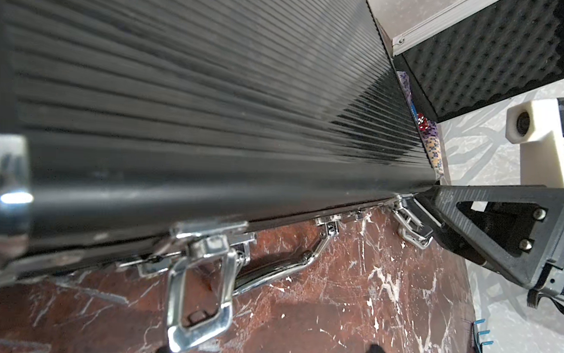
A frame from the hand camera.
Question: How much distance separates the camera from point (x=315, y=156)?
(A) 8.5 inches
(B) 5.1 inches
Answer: (B)

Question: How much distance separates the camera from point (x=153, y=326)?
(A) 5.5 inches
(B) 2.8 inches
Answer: (A)

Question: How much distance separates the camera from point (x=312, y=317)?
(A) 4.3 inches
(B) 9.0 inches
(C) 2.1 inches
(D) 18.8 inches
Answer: (B)

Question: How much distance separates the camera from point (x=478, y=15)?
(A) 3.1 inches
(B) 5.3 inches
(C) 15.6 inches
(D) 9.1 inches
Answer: (C)

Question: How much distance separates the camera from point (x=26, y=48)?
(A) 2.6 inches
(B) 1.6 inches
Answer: (A)

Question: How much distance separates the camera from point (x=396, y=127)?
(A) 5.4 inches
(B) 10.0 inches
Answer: (B)

